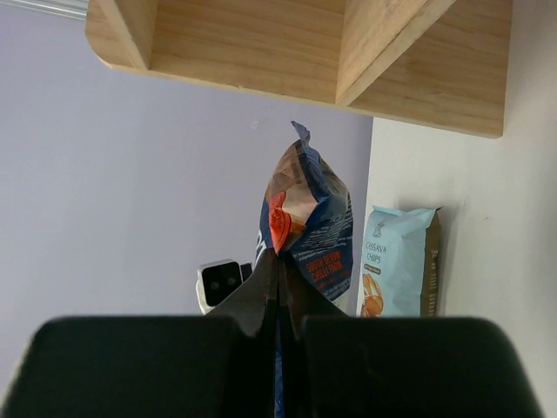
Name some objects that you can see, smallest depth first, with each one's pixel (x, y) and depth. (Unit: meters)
wooden shelf: [439, 64]; 0.399 m
light blue chip bag: [399, 273]; 0.480 m

